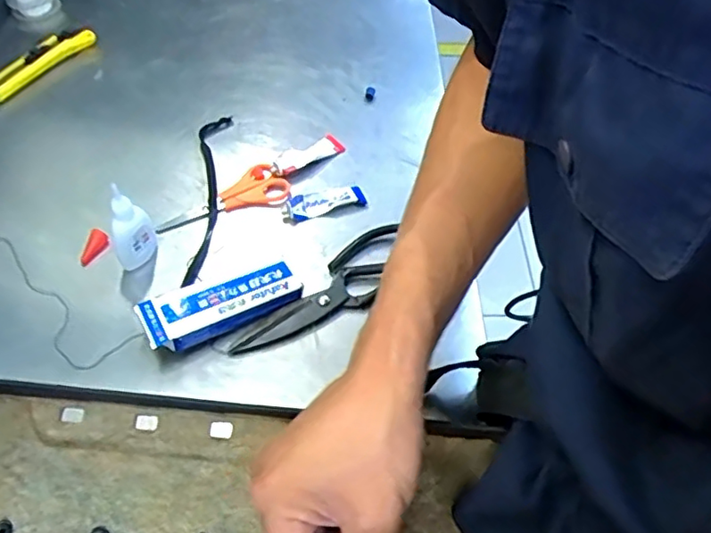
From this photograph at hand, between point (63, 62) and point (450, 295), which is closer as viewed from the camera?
point (450, 295)

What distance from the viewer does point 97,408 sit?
380mm

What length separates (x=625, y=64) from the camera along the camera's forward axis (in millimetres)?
196

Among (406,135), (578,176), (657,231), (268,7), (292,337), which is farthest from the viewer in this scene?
(268,7)

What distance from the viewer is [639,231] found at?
0.196 meters

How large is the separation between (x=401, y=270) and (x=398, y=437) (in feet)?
0.293

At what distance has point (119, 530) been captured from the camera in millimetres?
355

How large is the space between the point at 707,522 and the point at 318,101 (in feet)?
1.840

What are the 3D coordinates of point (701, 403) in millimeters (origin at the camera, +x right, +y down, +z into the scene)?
(138, 55, 244)

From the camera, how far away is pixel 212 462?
373mm

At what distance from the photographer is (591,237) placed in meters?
0.232

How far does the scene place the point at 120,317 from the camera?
0.512m

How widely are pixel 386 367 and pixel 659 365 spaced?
0.123m

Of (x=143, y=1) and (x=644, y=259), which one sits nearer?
(x=644, y=259)

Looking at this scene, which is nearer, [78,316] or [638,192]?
[638,192]

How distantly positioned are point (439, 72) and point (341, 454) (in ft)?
1.754

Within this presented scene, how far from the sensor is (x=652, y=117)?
18.9 centimetres

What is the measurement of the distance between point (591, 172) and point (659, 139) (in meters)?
0.031

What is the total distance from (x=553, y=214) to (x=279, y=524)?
19.0 centimetres

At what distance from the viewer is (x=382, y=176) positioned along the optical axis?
608mm

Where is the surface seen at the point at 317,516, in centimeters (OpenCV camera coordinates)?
(-1.8, 11.9, 28.9)

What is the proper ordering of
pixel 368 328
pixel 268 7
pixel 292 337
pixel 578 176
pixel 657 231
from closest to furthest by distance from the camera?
pixel 657 231 → pixel 578 176 → pixel 368 328 → pixel 292 337 → pixel 268 7

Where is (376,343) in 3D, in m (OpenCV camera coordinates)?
(0.011, 0.040, 0.314)
